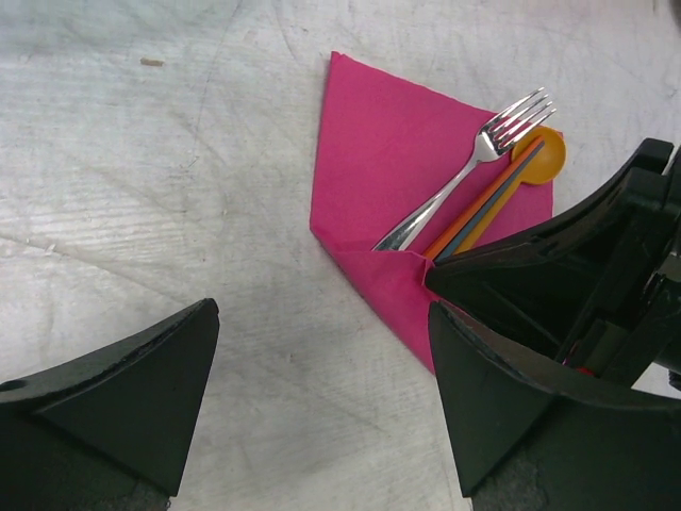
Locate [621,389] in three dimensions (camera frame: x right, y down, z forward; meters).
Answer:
(0.051, 0.023, 0.074)

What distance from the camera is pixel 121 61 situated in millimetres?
206

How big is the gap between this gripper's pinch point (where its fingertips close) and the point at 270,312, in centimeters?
8.8

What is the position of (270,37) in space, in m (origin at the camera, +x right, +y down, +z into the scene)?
(-0.039, -0.128, 0.240)

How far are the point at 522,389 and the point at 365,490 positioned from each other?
0.21m

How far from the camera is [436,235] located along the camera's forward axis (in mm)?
279

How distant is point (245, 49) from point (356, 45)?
73mm

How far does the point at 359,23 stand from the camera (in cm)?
26.5

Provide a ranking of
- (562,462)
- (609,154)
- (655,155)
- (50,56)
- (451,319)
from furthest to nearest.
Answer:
1. (609,154)
2. (50,56)
3. (655,155)
4. (451,319)
5. (562,462)

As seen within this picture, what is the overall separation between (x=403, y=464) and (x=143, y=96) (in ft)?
0.84

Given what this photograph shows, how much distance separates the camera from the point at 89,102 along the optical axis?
0.651 ft

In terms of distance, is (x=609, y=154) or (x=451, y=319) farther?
(x=609, y=154)

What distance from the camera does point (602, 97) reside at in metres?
0.37

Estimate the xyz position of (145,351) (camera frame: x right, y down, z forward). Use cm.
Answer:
(-4.4, 2.1, 9.5)

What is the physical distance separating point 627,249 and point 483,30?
9.42 inches

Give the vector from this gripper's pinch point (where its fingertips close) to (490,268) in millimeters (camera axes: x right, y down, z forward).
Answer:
(78, -13, 51)

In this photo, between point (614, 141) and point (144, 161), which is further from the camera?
point (614, 141)

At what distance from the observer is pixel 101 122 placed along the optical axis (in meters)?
0.20

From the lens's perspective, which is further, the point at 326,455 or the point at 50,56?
the point at 326,455

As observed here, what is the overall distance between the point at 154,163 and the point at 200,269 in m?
0.06

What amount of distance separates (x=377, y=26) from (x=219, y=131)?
0.13 meters

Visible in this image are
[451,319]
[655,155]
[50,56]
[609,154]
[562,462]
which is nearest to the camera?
[562,462]

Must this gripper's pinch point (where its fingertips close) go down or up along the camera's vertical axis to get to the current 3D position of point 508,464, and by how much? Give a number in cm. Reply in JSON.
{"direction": "down", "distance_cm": 2.3}

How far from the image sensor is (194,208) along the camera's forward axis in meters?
0.22

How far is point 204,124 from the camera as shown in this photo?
221mm

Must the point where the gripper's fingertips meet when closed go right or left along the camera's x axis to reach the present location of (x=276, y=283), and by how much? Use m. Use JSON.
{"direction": "left", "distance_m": 0.029}

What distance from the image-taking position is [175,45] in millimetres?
217
